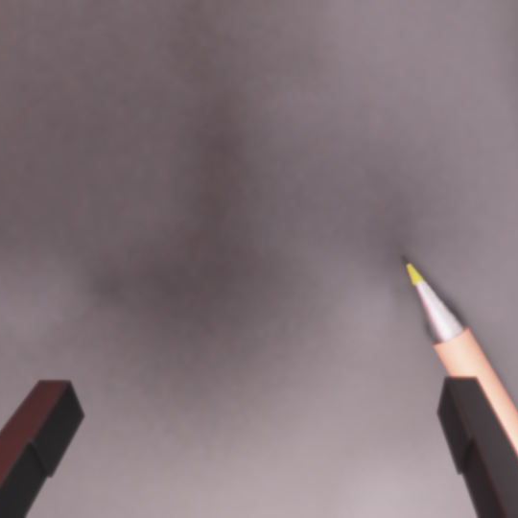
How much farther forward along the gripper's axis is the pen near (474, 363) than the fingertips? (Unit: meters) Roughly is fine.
0.02 m

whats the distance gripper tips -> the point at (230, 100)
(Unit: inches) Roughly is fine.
4 in

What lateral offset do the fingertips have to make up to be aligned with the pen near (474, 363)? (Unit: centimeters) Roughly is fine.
right: 6 cm

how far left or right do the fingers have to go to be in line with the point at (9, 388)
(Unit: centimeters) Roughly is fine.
left: 7 cm

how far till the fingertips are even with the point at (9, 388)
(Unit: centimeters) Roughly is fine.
2 cm

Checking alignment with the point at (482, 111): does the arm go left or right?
right

